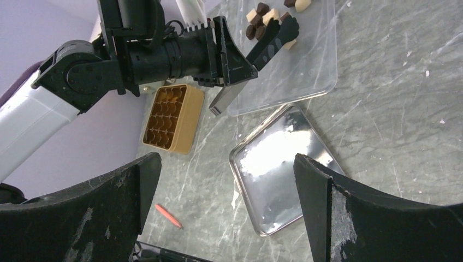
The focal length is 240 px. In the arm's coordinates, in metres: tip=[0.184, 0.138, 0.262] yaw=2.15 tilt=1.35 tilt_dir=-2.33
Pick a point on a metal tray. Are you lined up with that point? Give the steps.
Metal tray: at (285, 136)
Where the gripper would land if lowered vertically: (366, 194)
Error right in the picture ≈ -0.115 m
Error up in the picture ≈ 0.111 m
Picture right, in the arm's axes = (cos(yaw), sin(yaw)) = (cos(2.15), sin(2.15)) = (-0.547, 0.837)
Picture up, in the arm's axes = (-sin(yaw), cos(yaw)) = (-0.837, -0.547)
Move = error right × picture right + error up × picture up = -0.115 × (-0.547, 0.837) + 0.111 × (-0.837, -0.547) = (-0.030, -0.157) m
New position = tip + move = (0.184, 0.138) + (-0.030, -0.157) = (0.154, -0.019) m
Distance to move = √((-0.030)² + (-0.157)²) = 0.160 m
Lined up (within 0.02 m)? 0.160 ≥ 0.02, so no
